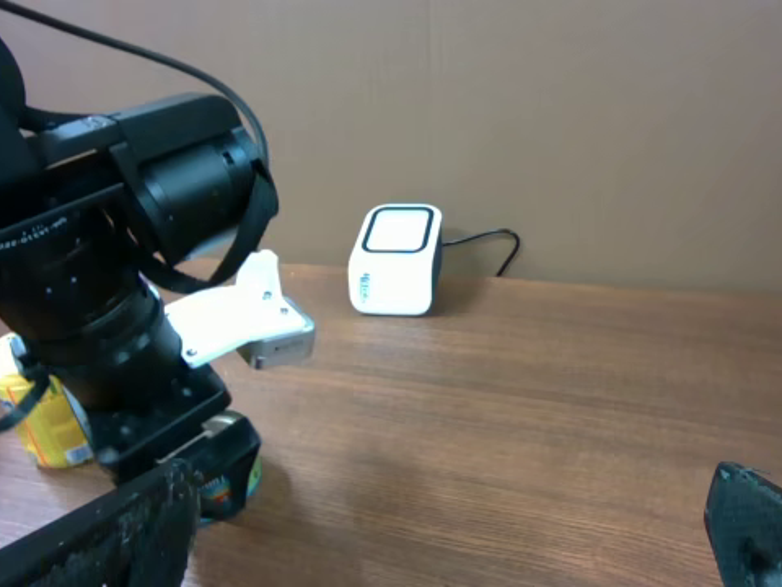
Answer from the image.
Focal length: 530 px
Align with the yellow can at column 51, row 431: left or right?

The answer is left.

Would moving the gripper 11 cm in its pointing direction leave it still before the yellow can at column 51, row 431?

yes

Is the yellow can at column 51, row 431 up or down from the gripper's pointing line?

It's down in the gripper's frame.

